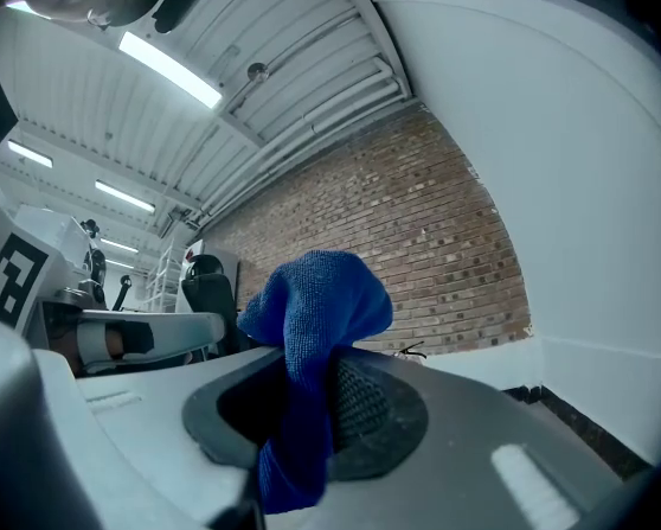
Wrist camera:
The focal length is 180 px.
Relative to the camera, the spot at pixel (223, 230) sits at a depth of 2.59 metres.
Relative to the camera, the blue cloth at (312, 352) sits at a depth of 0.09 metres.
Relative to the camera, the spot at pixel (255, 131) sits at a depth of 1.72 metres.
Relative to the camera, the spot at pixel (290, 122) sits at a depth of 1.72 metres.
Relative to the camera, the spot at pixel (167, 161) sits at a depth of 1.75 metres.
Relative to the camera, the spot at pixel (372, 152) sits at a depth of 1.46 metres.
